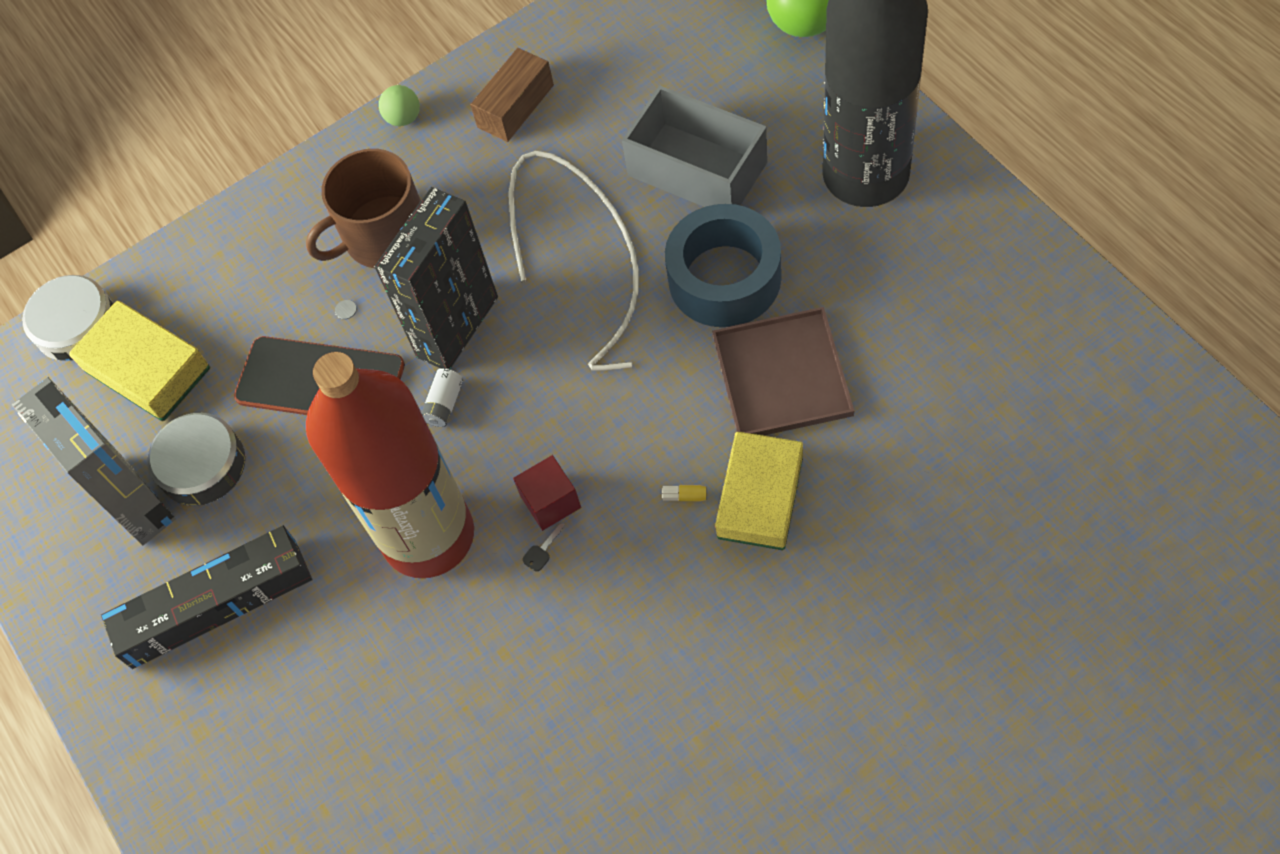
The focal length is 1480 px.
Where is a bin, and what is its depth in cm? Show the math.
Position in the image: (695, 149)
Edges: (631, 126), (758, 175)
Size in the image = √((758 - 631)² + (175 - 126)²) = 136 px
Actual size ≈ 13.7 cm
Depth = focal length × actual size / size in the image = 1480 × 13.7 / 136 = 149.1 cm
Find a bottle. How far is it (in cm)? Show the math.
Position in the image: (388, 467)
Edges: (342, 492), (431, 433)
Size in the image = √((431 - 342)² + (492 - 433)²) = 107 px
Actual size ≈ 8.4 cm
Depth = focal length × actual size / size in the image = 1480 × 8.4 / 107 = 116.2 cm
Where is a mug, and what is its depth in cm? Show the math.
Position in the image: (365, 197)
Edges: (322, 260), (395, 155)
Size in the image = √((395 - 322)² + (260 - 155)²) = 128 px
Actual size ≈ 12.8 cm
Depth = focal length × actual size / size in the image = 1480 × 12.8 / 128 = 148.0 cm
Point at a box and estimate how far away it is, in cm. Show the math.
Position in the image: (206, 597)
Edges: (111, 644), (299, 551)
Size in the image = √((299 - 111)² + (644 - 551)²) = 210 px
Actual size ≈ 18.1 cm
Depth = focal length × actual size / size in the image = 1480 × 18.1 / 210 = 127.6 cm
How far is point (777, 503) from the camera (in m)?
1.308
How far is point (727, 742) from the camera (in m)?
1.247
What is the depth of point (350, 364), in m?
1.085
